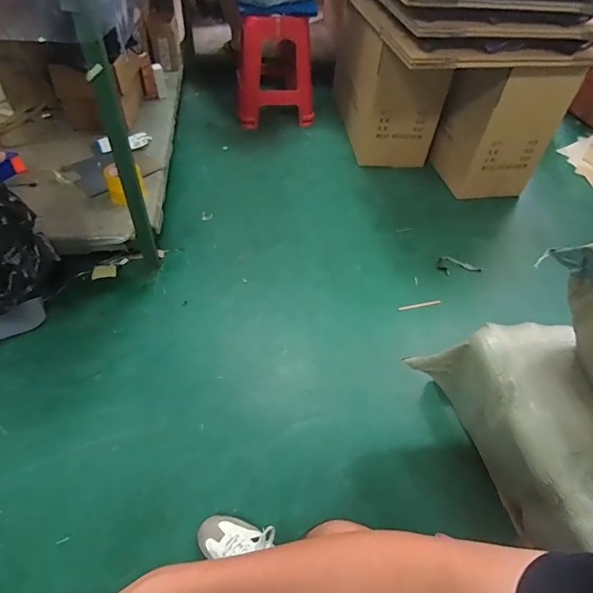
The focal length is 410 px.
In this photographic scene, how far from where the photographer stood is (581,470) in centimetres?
60.6

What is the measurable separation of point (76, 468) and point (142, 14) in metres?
1.89

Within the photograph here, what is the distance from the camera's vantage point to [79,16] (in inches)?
32.11

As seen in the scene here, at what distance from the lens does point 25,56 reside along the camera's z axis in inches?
57.76

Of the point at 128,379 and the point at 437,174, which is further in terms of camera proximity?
the point at 437,174

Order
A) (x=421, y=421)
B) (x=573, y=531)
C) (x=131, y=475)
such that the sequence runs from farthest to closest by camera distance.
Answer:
1. (x=421, y=421)
2. (x=131, y=475)
3. (x=573, y=531)

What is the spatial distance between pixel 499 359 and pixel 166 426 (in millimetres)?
752

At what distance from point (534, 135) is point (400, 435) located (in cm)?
124.8

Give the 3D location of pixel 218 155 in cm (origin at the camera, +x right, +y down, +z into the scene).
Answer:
(-34.4, -62.0, 181.1)

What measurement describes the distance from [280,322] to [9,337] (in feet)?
2.44

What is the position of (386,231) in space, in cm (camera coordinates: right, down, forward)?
(33.1, -24.2, 152.8)

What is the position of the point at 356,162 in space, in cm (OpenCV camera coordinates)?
(26.6, -59.5, 183.6)

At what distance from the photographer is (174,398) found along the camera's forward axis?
1.05 meters

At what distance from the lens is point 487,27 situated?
1.22 metres

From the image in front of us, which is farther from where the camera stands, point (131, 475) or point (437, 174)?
point (437, 174)

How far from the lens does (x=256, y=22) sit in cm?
171.3

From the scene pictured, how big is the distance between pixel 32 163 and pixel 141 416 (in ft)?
3.14

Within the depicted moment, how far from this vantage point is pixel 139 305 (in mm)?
1244

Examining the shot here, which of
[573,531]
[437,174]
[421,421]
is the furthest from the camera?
[437,174]

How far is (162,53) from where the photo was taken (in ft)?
6.11

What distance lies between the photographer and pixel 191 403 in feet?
3.42

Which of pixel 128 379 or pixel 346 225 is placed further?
pixel 346 225

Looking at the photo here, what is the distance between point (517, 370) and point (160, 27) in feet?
6.84
